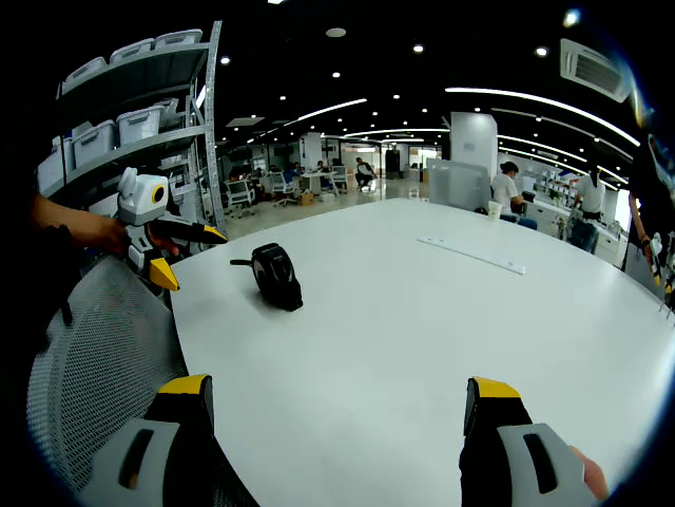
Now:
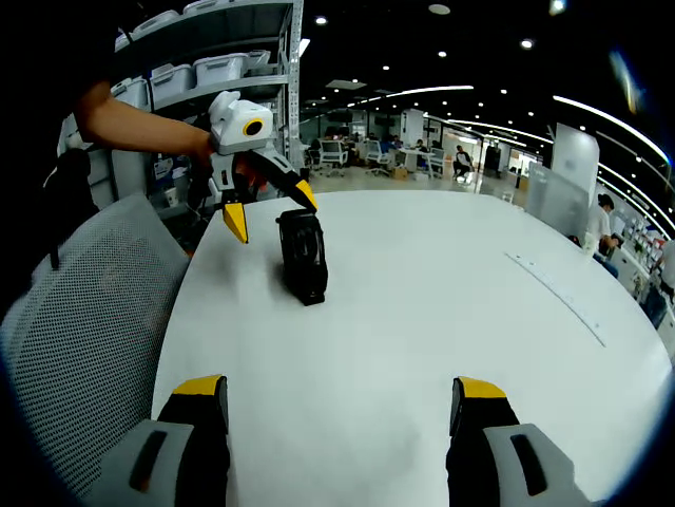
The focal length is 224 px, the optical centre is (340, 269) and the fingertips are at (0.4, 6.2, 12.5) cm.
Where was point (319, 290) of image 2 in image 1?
[298, 298]
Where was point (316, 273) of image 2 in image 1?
[292, 287]
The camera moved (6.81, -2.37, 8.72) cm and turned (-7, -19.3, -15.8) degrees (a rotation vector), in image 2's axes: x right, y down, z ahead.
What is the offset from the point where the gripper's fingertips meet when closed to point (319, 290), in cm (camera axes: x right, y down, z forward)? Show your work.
Same point in image 1: (298, 298)
Lens distortion: small
Without the rotation = (298, 298) rotated by (7, 19.3, 15.8) degrees = (371, 268)
Disparity in x = 371 - 319 = 52 px
Pixels from centre = 371 - 340 = 31 px
Depth = (focal length × move right - pixels from centre × move ahead) / disparity = (224 × 6.81 - 31 × 8.72) / 52 = (1525.44 - 270.32) / 52 = 1255.12 / 52 = 24.1 cm
Right of the camera = (x - centre x) × depth / focal length = (319 - 340) × 24.1 / 224 = -2.3 cm
Down from the camera = (y - centre y) × depth / focal length = (290 - 269) × 24.1 / 224 = 2.3 cm
Offset = (right, down, depth) - fingertips = (-2.3, 2.3, 24.1) - (0.4, 6.2, 12.5) = (-2.7, -3.9, 11.6) cm
Between the fingers? no
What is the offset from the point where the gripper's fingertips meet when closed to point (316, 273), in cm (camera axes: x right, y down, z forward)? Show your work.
Same point in image 1: (292, 287)
Lens distortion: small
Without the rotation = (292, 287) rotated by (7, 19.3, 15.8) degrees = (368, 256)
Disparity in x = 368 - 316 = 52 px
Pixels from centre = 368 - 340 = 28 px
Depth = (focal length × move right - pixels from centre × move ahead) / disparity = (224 × 6.81 - 28 × 8.72) / 52 = (1525.44 - 244.16) / 52 = 1281.28 / 52 = 24.6 cm
Right of the camera = (x - centre x) × depth / focal length = (316 - 340) × 24.6 / 224 = -2.6 cm
Down from the camera = (y - centre y) × depth / focal length = (273 - 269) × 24.6 / 224 = 0.4 cm
Offset = (right, down, depth) - fingertips = (-2.6, 0.4, 24.6) - (0.4, 6.2, 12.5) = (-3.0, -5.8, 12.1) cm
Between the fingers? no
